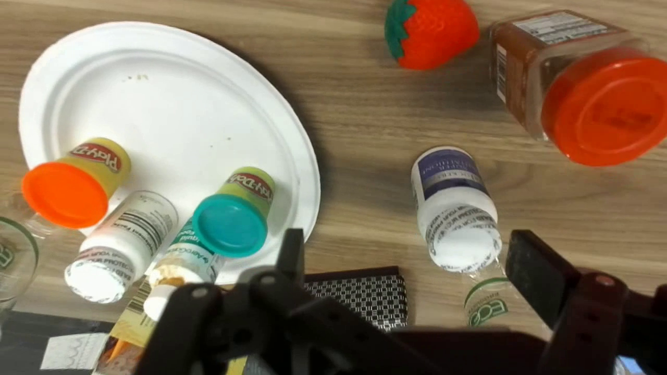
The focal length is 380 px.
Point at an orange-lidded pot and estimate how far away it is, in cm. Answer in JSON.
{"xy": [65, 195], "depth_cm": 25.8}
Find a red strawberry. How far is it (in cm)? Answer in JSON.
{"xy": [440, 34], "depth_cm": 19.3}
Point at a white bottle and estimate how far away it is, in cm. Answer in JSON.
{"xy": [133, 223], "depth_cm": 28.0}
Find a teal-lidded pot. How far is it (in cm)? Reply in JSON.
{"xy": [230, 223], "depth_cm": 25.9}
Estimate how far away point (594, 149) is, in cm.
15.0
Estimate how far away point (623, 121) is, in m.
0.143
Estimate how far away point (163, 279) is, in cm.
25.8
